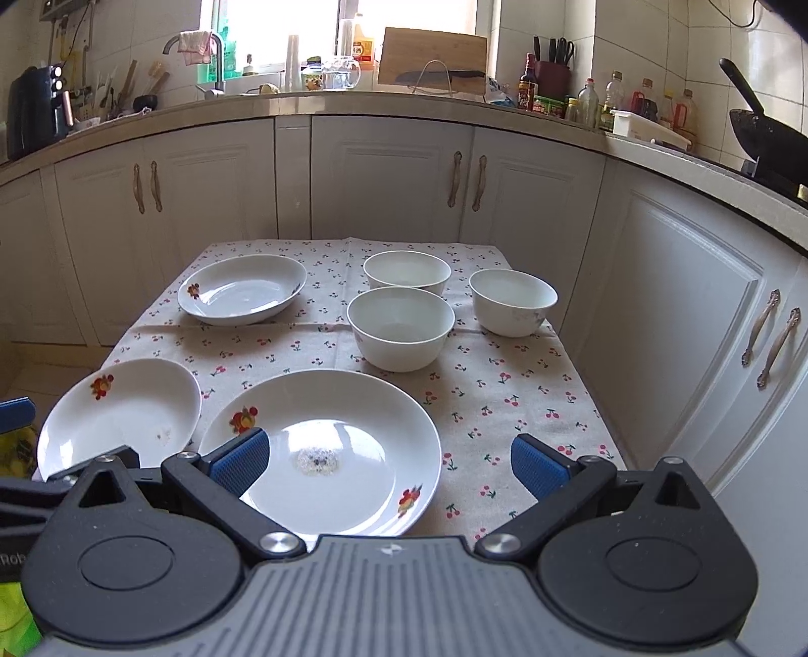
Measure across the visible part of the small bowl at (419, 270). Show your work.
Actual size ≈ 11.1 cm
Edges: (363, 266), (450, 275)
Apparent size = √((450 − 363)² + (275 − 266)²) = 87 px
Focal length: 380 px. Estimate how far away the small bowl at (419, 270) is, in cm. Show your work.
Depth = focal length × actual size / apparent size = 380 × 11.1 / 87 = 48.5 cm
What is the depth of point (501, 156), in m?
0.795
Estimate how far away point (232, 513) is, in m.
0.063
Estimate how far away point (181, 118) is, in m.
0.655
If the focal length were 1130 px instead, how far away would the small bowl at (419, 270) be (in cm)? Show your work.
Depth = focal length × actual size / apparent size = 1130 × 11.1 / 87 = 144.2 cm
